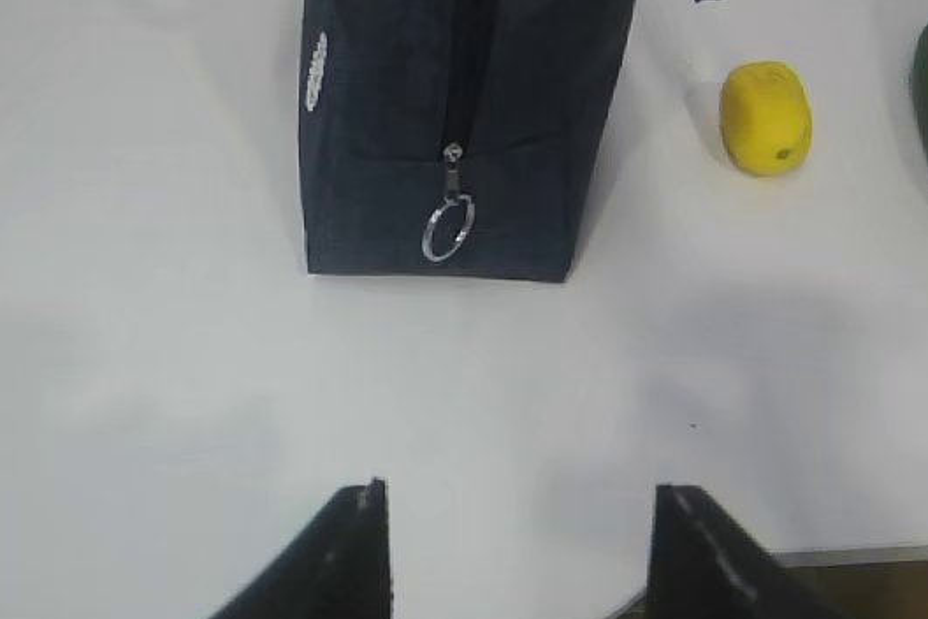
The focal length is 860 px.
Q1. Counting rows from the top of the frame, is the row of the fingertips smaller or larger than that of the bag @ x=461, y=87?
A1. larger

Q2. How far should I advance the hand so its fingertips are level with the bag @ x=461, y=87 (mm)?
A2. 229 millimetres

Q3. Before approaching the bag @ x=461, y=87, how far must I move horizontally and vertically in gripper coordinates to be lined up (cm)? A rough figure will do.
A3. left by 2 centimetres / up by 4 centimetres

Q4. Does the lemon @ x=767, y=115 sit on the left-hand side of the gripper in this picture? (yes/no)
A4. no

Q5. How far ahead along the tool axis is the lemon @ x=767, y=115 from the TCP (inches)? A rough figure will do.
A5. 15 inches

